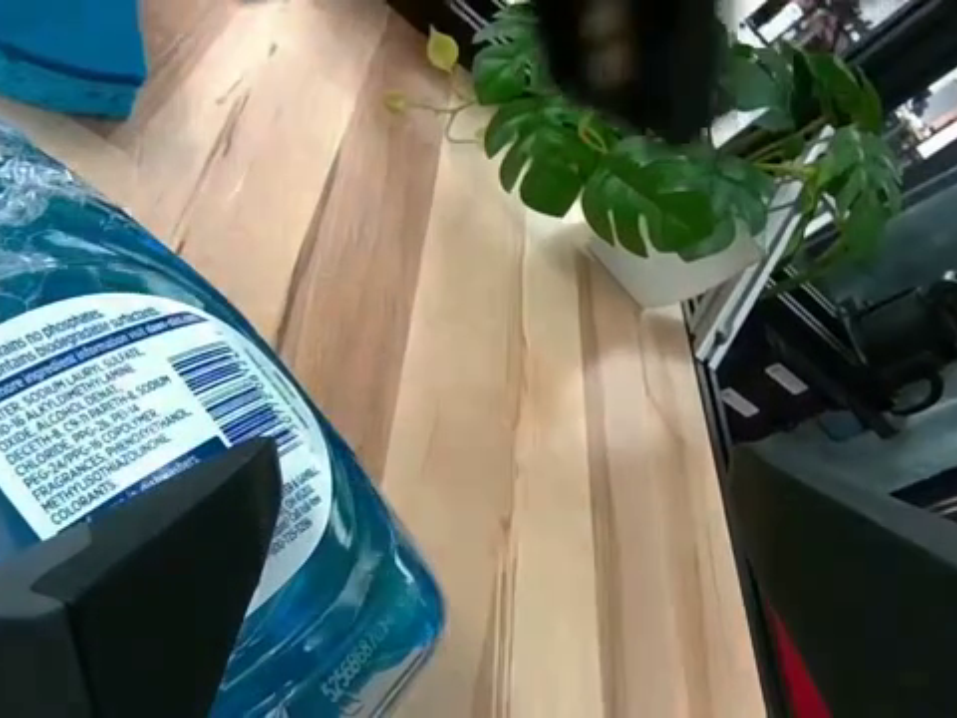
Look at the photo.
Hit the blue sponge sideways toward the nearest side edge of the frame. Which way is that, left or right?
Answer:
left
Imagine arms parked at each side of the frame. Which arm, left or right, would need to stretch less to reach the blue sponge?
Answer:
left
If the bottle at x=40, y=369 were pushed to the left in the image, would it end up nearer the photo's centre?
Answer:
no
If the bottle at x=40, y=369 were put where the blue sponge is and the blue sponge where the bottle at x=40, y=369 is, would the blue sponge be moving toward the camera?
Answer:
yes
